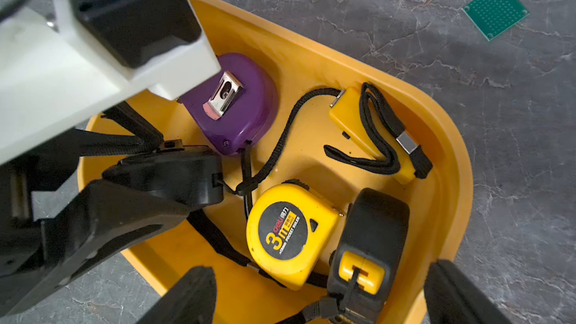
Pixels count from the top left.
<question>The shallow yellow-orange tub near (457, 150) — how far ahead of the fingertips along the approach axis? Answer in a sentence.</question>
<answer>Ignoring sideways offset, the shallow yellow-orange tub is ahead of the fingertips along the gripper's axis by 56 mm.</answer>
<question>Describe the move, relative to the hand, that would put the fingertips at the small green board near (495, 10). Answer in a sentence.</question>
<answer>Using the gripper's own axes, the move from the fingertips to the small green board is 122 mm right, 64 mm up and 152 mm forward.</answer>
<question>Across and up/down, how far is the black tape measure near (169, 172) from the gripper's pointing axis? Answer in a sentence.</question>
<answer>To center the black tape measure near (169, 172) on the tool axis, the gripper moves 106 mm left and 30 mm down.</answer>
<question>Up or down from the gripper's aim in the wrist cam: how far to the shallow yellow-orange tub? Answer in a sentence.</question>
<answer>In the end effector frame, the vertical misalignment between the approach axis and the shallow yellow-orange tub is 16 mm up.</answer>
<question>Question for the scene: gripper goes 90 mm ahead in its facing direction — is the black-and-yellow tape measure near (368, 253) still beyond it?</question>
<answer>no</answer>
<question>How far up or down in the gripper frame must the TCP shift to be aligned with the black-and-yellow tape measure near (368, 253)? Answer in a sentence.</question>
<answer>The TCP, moving up or down in the gripper's own frame to center on the black-and-yellow tape measure near (368, 253), needs to go 31 mm down.</answer>
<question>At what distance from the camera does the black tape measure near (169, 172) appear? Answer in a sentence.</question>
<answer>Relative to the camera, the black tape measure near (169, 172) sits at a depth of 200 mm.</answer>
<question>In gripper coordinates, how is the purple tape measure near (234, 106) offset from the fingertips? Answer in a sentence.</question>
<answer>Reaching the purple tape measure near (234, 106) means the fingers travel 67 mm left, 0 mm up and 141 mm forward.</answer>
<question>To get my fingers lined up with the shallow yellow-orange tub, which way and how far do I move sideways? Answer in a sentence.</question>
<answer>The left-right offset of the shallow yellow-orange tub with respect to the end effector is 65 mm right.</answer>
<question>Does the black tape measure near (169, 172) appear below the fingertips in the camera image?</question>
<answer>No.</answer>
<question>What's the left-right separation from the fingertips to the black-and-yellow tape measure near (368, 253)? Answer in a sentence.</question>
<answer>In the left-right direction, the black-and-yellow tape measure near (368, 253) is displaced from the claw by 24 mm right.</answer>
